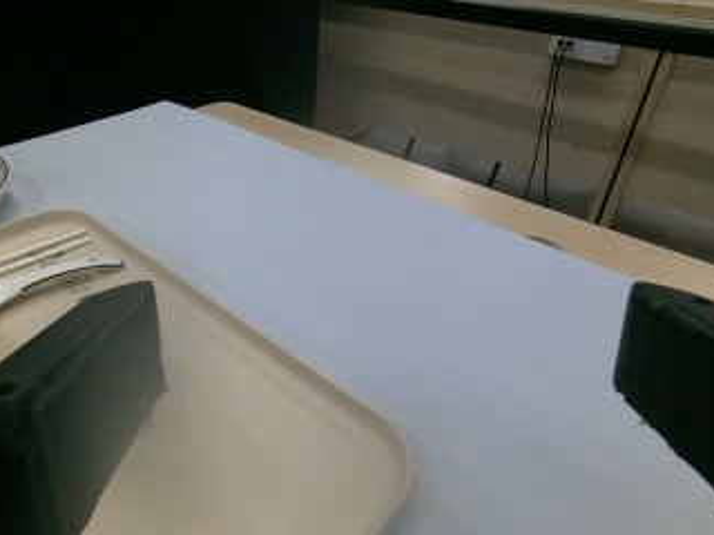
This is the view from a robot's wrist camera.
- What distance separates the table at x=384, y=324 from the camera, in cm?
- 32.8 cm.
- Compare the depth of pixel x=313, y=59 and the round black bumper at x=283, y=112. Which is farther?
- No round black bumper in this image.
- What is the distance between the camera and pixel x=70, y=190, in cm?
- 46.2 cm.
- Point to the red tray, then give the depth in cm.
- Not found.
